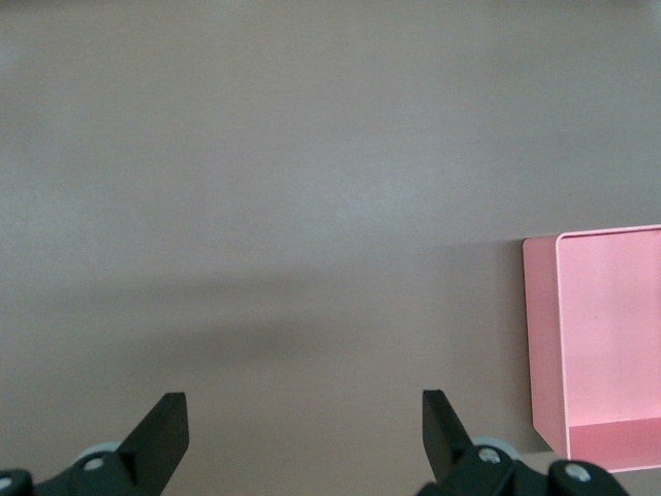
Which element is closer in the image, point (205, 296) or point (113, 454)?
point (113, 454)

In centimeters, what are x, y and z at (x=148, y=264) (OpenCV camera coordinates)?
(-26.8, 2.1, 57.7)

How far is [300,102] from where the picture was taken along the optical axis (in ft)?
1.885

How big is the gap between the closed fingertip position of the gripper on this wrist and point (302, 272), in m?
0.425

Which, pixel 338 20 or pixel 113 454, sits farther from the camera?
pixel 338 20

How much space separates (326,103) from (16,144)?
444mm

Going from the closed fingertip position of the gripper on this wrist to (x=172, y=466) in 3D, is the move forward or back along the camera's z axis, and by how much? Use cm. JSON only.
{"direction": "back", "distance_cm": 2.9}

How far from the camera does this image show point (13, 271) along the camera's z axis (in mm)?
568

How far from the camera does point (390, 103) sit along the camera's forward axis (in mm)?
580

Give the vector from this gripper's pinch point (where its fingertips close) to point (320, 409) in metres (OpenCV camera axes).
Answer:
(-0.008, 0.180, 0.433)

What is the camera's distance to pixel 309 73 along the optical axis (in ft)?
1.880

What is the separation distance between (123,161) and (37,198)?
13.3 cm

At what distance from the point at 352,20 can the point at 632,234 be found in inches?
20.80

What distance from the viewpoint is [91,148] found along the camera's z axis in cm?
56.5

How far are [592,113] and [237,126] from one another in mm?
528

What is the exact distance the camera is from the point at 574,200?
0.599 meters

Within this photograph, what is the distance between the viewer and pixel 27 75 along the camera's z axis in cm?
55.7

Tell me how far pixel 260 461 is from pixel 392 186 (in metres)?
0.455

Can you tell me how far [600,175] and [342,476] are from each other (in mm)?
601

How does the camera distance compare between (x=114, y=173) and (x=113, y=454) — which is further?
(x=114, y=173)

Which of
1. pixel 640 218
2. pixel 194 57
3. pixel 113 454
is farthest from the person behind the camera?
pixel 640 218

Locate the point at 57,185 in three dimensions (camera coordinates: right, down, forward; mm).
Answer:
(-394, -92, 566)

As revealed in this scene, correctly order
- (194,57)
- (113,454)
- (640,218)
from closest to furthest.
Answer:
(113,454), (194,57), (640,218)

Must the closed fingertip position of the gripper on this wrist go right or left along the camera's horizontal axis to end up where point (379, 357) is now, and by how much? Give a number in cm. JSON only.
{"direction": "right", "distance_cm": 8.0}

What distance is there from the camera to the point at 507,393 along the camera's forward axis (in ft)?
1.999

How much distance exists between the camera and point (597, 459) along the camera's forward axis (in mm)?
540

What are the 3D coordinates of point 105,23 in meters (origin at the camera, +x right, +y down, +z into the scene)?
(-0.320, -0.319, 0.557)
